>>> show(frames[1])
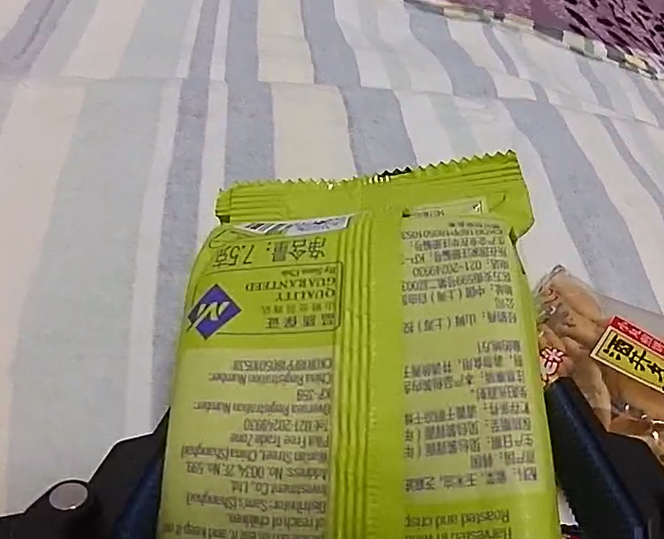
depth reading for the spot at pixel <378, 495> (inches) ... 3.1
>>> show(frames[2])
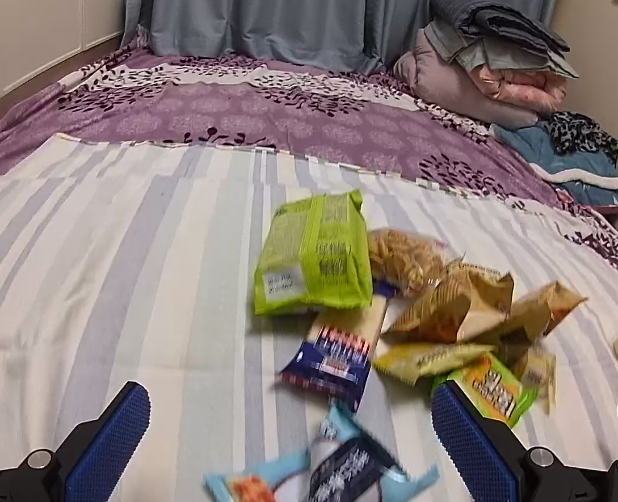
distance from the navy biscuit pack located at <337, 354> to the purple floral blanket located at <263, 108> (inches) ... 28.8
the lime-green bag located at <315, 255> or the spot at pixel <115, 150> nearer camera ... lime-green bag located at <315, 255>
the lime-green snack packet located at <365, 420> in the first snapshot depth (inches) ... 3.4
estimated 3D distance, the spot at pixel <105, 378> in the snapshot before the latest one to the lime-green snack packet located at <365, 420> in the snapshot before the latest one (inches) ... 3.4
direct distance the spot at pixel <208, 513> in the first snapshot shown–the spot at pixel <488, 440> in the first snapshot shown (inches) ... 1.8
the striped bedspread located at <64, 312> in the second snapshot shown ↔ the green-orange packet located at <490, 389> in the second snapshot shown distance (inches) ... 12.6
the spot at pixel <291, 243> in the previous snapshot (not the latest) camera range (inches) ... 4.3
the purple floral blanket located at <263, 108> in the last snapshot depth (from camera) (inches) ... 31.6
